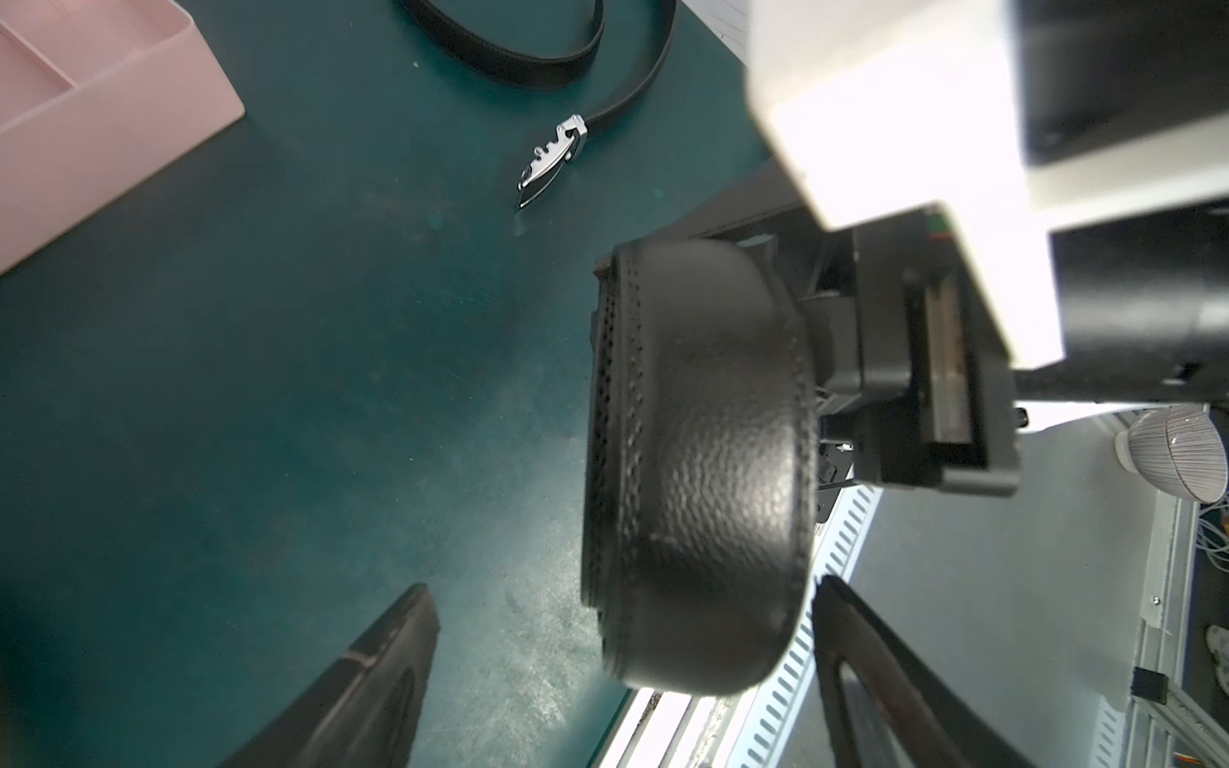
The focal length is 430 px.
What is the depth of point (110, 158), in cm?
26.9
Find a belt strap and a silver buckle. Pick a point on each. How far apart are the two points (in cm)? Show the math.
Belt strap: at (535, 73), depth ≈ 38.1 cm
Silver buckle: at (561, 150), depth ≈ 37.4 cm
Gap in the image plane ≈ 7.2 cm
Depth gap = 38.1 − 37.4 = 0.7 cm
Total distance = √(gap in the image plane² + depth gap²) = √(7.2² + 0.7²) = 7.2 cm
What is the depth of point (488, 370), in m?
0.336
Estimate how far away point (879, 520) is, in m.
0.411
